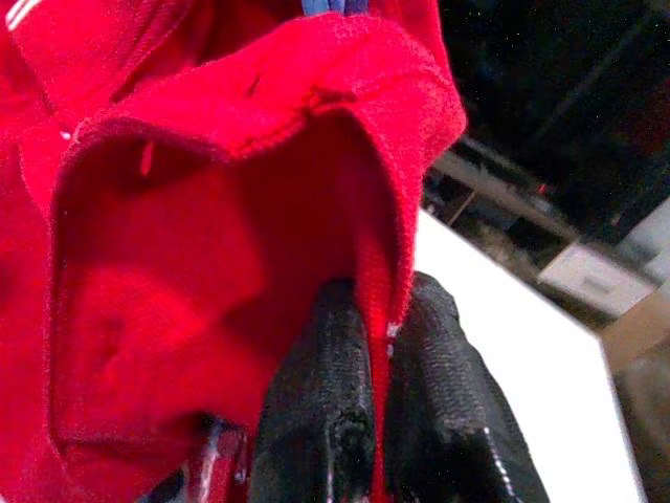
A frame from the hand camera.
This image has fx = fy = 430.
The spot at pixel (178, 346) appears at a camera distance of 11.0 cm.
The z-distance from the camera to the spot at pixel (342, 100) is 7.0 cm.
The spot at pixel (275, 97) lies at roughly 7.4 cm from the camera.
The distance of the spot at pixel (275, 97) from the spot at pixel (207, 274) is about 5.4 cm.
